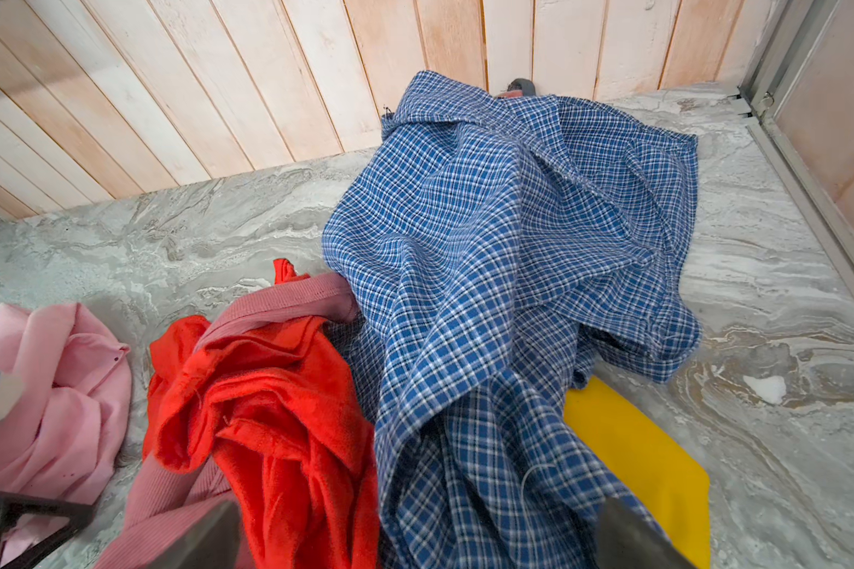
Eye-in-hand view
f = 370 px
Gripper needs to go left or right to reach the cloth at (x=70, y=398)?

left

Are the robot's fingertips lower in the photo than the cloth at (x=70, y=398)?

yes

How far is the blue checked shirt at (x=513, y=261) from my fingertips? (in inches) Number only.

4.4

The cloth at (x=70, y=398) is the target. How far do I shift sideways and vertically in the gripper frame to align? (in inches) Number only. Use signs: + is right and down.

-11.9, 4.8

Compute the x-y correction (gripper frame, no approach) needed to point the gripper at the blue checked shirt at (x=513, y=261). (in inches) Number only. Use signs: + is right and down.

1.8, -1.2

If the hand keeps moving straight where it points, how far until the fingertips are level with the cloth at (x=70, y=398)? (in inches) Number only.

7.8

